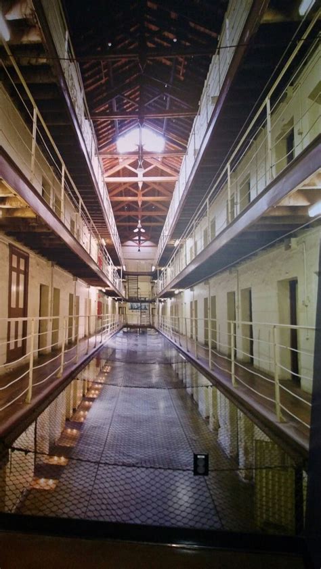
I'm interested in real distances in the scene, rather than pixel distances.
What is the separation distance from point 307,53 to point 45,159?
4826mm

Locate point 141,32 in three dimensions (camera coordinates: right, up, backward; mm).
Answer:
(-391, 5291, -5613)

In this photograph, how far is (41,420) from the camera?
4.11 m

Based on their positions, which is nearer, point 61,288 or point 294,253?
point 294,253

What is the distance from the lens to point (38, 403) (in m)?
2.97

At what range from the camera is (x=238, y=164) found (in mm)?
6336

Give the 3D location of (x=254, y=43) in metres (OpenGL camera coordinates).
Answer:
(1.23, 3.15, -3.49)

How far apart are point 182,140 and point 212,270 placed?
200 inches

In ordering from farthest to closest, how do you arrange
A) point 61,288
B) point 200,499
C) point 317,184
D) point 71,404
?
point 61,288 → point 71,404 → point 200,499 → point 317,184

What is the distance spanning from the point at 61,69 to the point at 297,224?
3.93 metres

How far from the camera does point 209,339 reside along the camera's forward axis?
15.9 feet

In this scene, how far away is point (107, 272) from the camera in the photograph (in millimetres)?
12773

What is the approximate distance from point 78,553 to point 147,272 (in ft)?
69.0

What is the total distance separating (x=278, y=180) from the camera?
2.78 meters

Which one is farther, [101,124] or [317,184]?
[101,124]

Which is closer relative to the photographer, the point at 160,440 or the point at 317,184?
the point at 317,184

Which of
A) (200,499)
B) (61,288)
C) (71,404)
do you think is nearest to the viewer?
(200,499)

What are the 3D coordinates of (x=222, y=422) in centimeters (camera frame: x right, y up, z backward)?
(121, -270, -522)

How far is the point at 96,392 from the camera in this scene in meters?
7.09

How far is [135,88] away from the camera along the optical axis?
7.57 m

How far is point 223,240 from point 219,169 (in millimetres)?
2503

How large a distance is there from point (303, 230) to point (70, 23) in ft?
19.8

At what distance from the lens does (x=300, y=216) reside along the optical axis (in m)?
3.32
